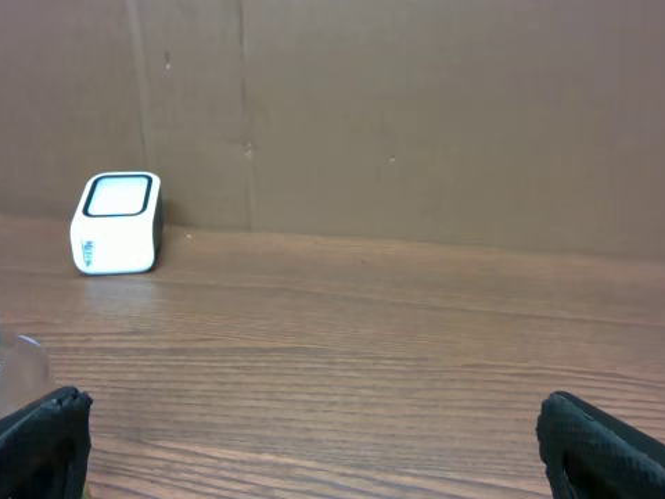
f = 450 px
[request] How far is the point at (498, 289) from the point at (58, 74)?
A: 24.5 inches
B: 16.0 inches
C: 37.5 inches
D: 10.4 inches
[reply] A: 24.5 inches
[request] Along the camera's optical axis, how much farther is the point at (275, 97) than the point at (226, 373)?
A: 15.7 inches
B: 7.7 inches
[reply] B: 7.7 inches
[request] What distance separates the point at (498, 289) from the camera?
A: 44.0 inches
B: 20.4 inches
[reply] B: 20.4 inches
